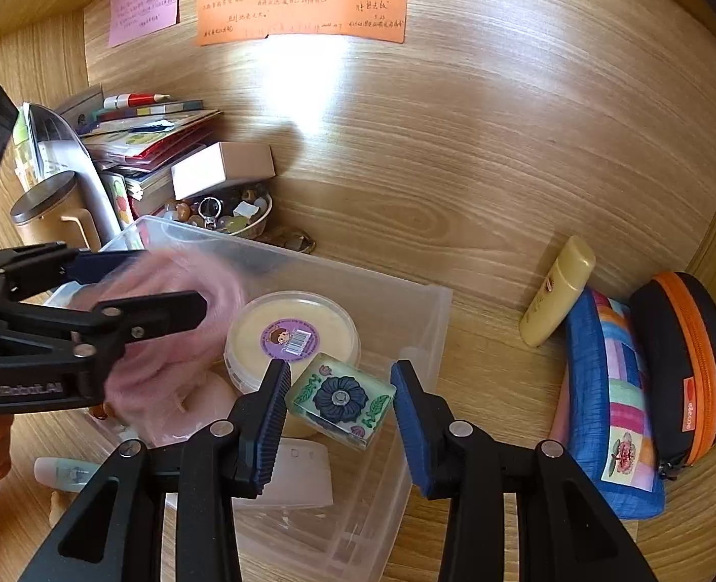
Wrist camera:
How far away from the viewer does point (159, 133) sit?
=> 213 mm
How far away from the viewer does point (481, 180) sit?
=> 234 mm
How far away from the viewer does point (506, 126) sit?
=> 198 mm
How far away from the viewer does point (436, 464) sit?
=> 70 mm
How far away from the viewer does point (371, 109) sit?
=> 228 mm
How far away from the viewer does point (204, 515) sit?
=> 46 mm
